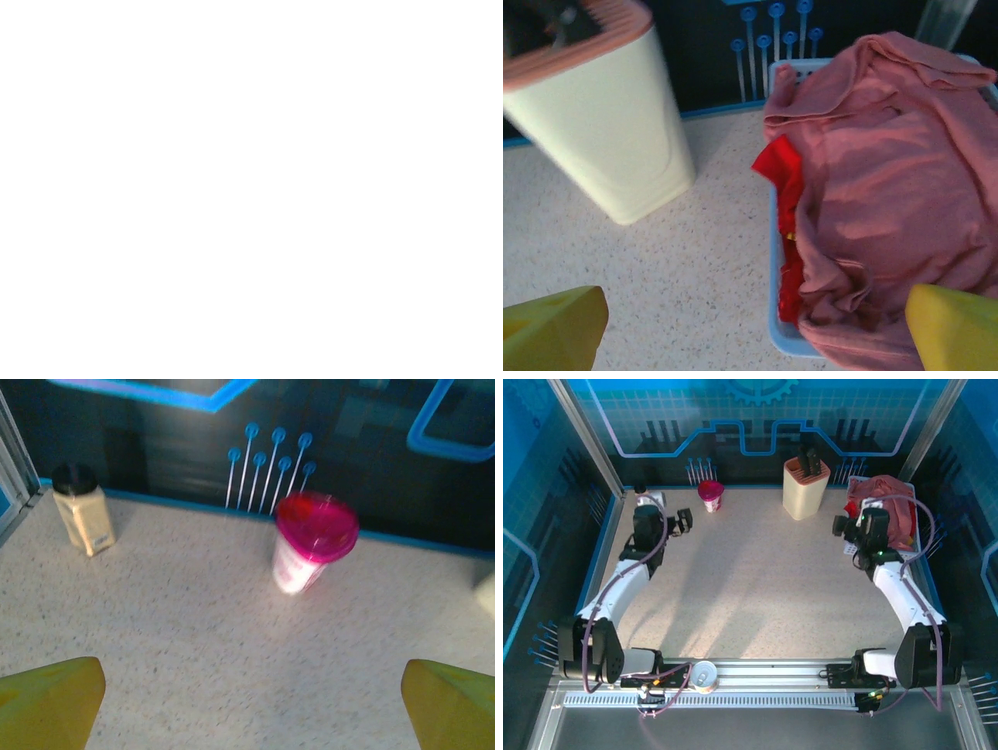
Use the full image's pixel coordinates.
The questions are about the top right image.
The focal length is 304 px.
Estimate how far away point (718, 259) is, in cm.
32.7
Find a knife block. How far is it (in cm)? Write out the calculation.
Location: (604, 116)
Edge pixels: (551, 158), (667, 70)
Apparent size = √((667 − 551)² + (158 − 70)²) = 146 px
Real size ≈ 12.5 cm
Distance from the camera = focal length × real size / apparent size = 304 × 12.5 / 146 = 26.0 cm
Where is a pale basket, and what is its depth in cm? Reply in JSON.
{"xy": [776, 325], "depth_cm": 20.9}
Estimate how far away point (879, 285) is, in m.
0.234
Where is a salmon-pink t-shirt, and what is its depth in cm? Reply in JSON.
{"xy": [890, 200], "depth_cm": 24.2}
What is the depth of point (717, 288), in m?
0.309
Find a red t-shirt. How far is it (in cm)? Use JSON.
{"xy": [785, 174], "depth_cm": 27.7}
